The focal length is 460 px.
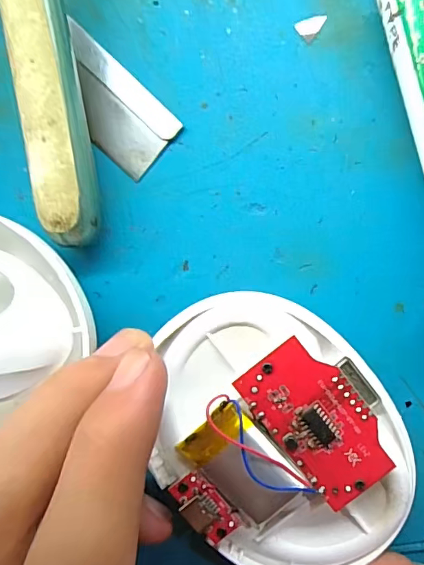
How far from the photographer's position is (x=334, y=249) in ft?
0.404

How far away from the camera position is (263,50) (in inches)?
5.04

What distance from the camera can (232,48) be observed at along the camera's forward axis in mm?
130

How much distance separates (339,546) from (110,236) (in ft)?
0.347

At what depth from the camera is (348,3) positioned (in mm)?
123

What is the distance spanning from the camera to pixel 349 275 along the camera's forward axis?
0.400 ft

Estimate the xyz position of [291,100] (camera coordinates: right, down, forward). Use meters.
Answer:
(0.022, -0.045, 0.126)

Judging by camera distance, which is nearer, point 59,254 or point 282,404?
point 282,404

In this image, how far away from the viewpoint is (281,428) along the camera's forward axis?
0.357 ft

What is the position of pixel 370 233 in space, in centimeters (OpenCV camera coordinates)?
(4.3, -1.2, 12.1)

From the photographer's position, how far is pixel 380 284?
120 mm

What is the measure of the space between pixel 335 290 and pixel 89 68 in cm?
8.5

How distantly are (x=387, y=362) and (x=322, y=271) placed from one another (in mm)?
31

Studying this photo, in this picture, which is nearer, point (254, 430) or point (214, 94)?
point (254, 430)

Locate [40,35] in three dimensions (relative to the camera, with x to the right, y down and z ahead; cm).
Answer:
(-3.5, -5.2, 12.2)

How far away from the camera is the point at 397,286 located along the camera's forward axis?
11.8 cm

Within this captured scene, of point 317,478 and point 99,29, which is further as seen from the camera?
point 99,29

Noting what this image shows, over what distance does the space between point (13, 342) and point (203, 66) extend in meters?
0.086

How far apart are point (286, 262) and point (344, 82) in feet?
0.154

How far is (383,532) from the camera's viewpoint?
0.108m

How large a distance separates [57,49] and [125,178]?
0.030 m
